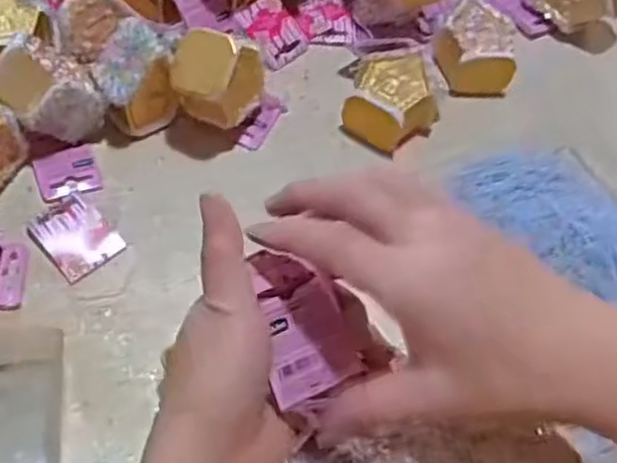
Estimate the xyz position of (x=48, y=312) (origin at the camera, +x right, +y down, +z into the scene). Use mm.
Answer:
(-172, 53, 481)

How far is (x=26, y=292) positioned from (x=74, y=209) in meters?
0.066

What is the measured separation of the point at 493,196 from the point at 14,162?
35.1 cm

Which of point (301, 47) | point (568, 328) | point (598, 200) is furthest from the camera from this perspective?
point (301, 47)

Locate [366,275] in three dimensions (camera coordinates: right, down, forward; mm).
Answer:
(23, 17, 302)

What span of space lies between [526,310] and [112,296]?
29.2 cm

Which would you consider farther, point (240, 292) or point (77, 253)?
point (77, 253)

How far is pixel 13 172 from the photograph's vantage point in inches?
20.60

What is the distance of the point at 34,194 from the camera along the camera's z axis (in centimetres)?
52.6

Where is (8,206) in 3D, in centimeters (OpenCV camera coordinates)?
(-21.6, -1.8, 51.6)

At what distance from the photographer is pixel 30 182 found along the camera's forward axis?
0.527 m

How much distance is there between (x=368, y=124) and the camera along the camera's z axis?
58.5 centimetres

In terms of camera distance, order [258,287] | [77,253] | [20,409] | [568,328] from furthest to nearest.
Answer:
1. [77,253]
2. [20,409]
3. [258,287]
4. [568,328]

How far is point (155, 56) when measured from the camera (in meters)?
0.512

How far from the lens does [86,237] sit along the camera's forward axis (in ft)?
1.662

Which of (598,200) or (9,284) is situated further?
(598,200)

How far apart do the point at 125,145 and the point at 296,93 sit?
15.0 centimetres

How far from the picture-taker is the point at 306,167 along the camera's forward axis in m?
0.573

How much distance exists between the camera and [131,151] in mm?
558

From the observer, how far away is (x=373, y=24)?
671 mm

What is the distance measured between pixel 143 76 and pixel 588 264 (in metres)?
0.338
